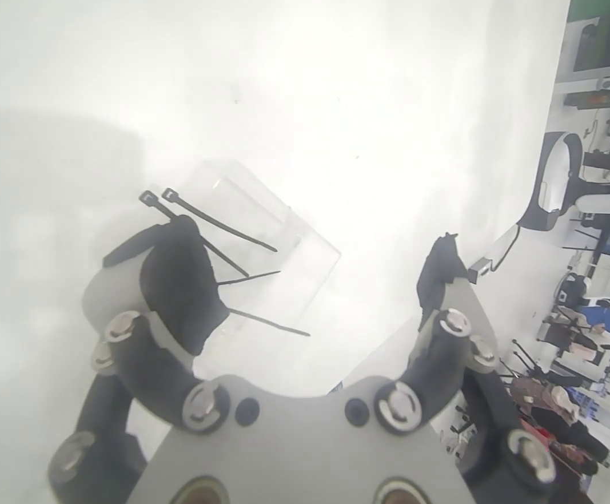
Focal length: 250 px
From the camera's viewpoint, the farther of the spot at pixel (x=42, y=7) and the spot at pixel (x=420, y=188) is the spot at pixel (x=420, y=188).
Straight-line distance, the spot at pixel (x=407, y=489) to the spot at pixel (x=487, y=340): 53 mm.
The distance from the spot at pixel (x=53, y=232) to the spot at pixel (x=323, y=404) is 138 mm.
